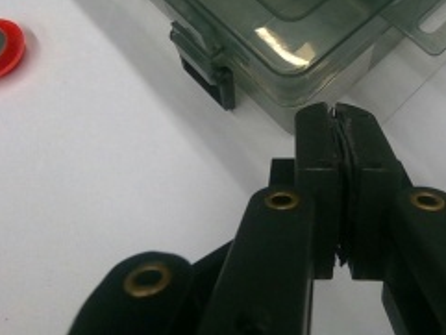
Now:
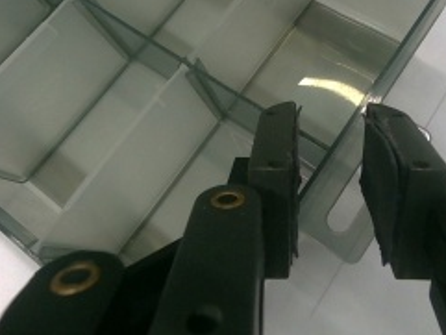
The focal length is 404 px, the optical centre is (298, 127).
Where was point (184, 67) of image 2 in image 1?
out of view
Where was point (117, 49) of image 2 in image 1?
out of view
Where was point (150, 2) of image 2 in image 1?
out of view
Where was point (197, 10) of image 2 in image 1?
out of view
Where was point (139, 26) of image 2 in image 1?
out of view
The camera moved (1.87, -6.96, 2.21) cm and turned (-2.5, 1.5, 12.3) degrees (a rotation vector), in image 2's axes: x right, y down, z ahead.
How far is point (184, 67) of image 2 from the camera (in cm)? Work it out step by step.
In image 1: out of view, so can't triangulate
Depth ≈ 11.3 cm
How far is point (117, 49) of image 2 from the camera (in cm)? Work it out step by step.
In image 1: out of view, so can't triangulate
Depth ≈ 15.2 cm
